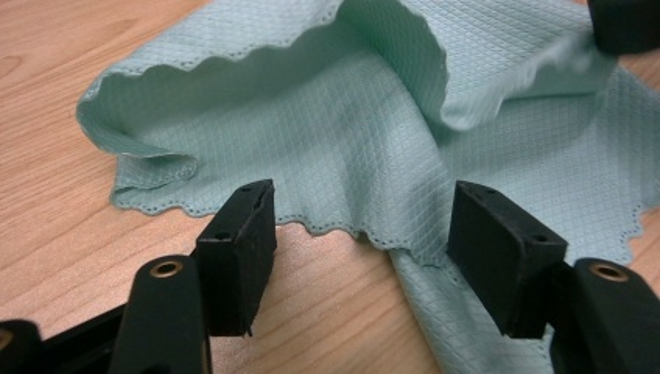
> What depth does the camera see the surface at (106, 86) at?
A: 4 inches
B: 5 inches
A
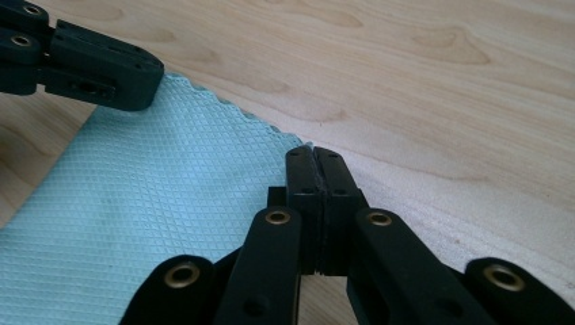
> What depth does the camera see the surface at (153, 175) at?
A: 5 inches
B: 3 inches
A
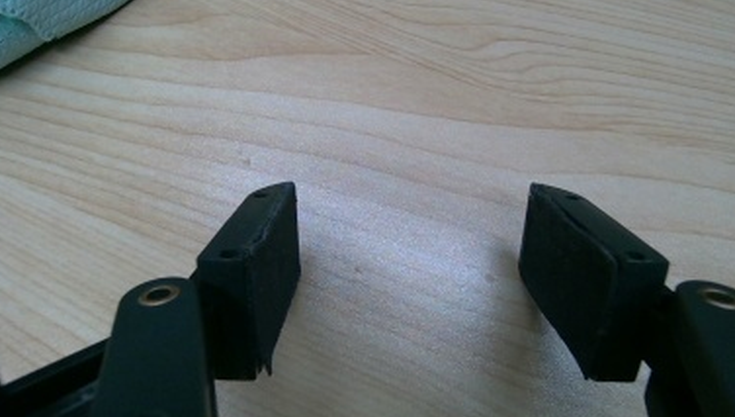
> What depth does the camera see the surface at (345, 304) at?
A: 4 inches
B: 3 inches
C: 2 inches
A
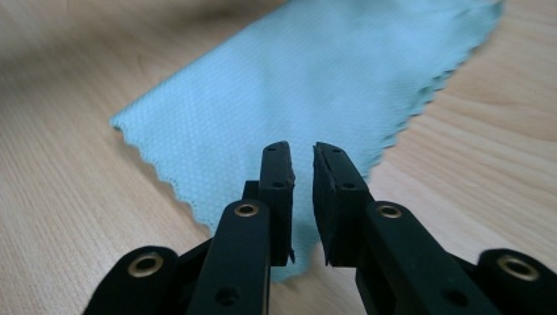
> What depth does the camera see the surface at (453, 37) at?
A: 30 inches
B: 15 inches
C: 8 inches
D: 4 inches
C
